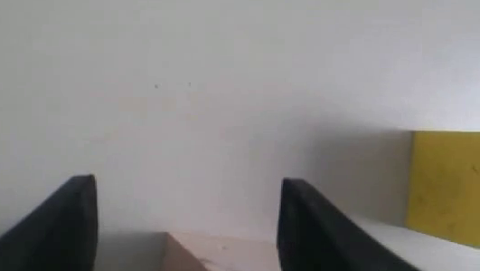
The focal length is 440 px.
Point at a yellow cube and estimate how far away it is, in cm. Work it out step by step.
Location: (445, 179)
Edge pixels: (442, 131), (442, 237)
Span in pixels = 237 − 131 = 106 px
Physical span ≈ 5.8 cm
Distance from the camera = focal length × physical span / span in pixels = 440 × 5.8 / 106 = 24.1 cm
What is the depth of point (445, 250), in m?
0.283
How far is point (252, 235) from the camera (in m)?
0.243
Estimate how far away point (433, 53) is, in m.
0.286
